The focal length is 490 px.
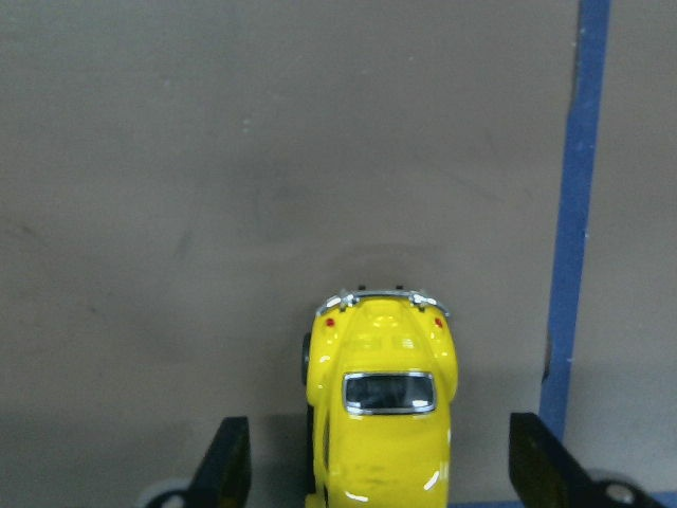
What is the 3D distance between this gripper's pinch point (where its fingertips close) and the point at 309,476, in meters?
0.035

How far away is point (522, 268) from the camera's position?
165 millimetres

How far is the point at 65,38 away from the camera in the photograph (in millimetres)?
141

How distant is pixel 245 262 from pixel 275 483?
8.4cm

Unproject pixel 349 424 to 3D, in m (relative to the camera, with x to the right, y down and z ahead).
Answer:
(0.002, 0.046, 0.133)

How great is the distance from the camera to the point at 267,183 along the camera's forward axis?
0.504ft

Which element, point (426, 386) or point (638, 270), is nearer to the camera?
point (426, 386)

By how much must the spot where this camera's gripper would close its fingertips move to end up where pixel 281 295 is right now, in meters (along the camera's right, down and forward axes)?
(-0.031, -0.044, 0.003)

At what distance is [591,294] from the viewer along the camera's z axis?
0.552 ft

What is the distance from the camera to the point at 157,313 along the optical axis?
162 millimetres

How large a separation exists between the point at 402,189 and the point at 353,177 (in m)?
0.016

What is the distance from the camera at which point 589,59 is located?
149mm

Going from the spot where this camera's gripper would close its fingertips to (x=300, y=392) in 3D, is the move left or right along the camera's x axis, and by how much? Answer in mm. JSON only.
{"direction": "left", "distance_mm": 26}

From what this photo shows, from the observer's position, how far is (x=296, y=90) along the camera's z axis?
14.7 cm

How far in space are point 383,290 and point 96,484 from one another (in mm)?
125

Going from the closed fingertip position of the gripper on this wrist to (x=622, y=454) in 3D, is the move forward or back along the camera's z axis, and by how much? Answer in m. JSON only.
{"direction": "forward", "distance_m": 0.025}

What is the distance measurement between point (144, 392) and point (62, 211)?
0.066m

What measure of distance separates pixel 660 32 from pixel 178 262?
0.166 m

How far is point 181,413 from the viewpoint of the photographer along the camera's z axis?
6.75 inches

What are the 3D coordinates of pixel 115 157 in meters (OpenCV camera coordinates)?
(-0.068, -0.029, 0.149)

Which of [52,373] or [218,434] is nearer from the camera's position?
[218,434]

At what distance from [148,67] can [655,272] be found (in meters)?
0.176

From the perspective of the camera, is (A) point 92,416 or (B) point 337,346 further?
(A) point 92,416

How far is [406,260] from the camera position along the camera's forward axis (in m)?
0.162

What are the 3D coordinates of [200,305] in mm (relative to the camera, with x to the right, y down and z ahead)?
(-46, 17, 162)
